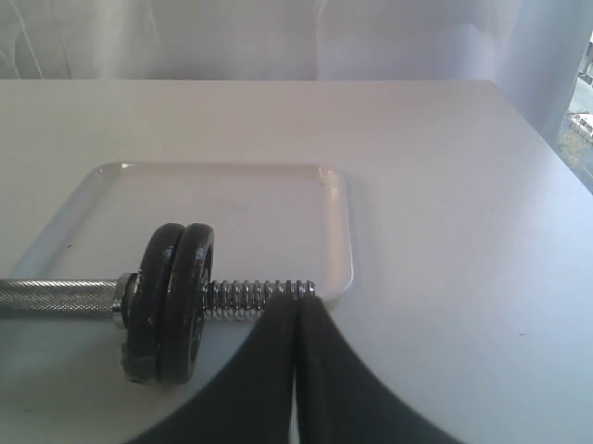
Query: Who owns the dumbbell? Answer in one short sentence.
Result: The photo can't tell us who owns it.
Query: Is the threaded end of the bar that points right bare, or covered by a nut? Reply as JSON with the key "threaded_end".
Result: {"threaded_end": "bare"}
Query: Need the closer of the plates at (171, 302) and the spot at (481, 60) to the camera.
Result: The plates at (171, 302) is closest.
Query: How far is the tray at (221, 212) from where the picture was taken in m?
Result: Maybe 0.377 m.
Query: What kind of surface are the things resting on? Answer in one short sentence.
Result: They are on a smooth, pale tabletop.
